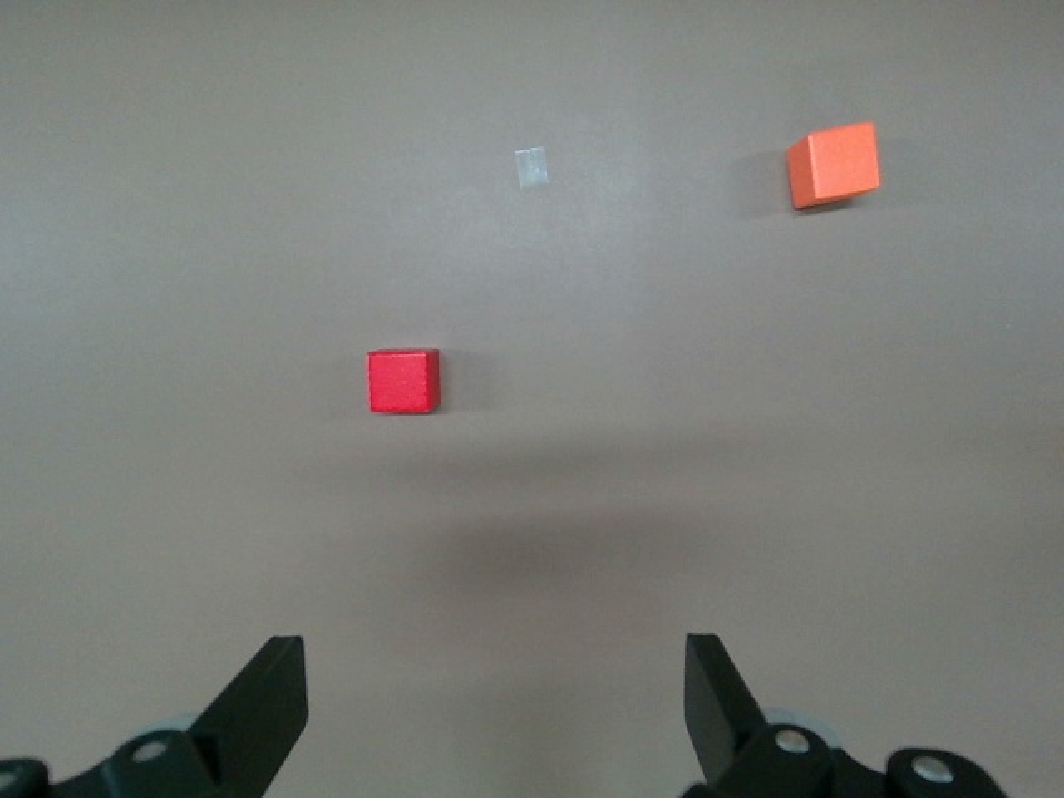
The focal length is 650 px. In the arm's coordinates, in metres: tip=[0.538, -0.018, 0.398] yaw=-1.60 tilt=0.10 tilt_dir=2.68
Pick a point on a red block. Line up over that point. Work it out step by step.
Red block: at (404, 374)
Going straight down, the gripper lands at: (544, 394)
Gap right in the image ≈ -0.110 m
Gap up in the image ≈ 0.026 m
Image right, in the arm's axes = (cos(yaw), sin(yaw)) = (cos(-1.60), sin(-1.60)) = (-0.029, -1.000)
Image up, in the arm's axes = (-sin(yaw), cos(yaw)) = (1.000, -0.029)
Move = gap right × image right + gap up × image up = -0.110 × (-0.029, -1.000) + 0.026 × (1.000, -0.029) = (0.029, 0.109) m
Target = tip + move = (0.538, -0.018) + (0.029, 0.109) = (0.567, 0.091) m
Length of the move = √(0.029² + 0.109²) = 0.113 m
Lined up to begin with (within 0.02 m)? 0.113 ≥ 0.02, so no
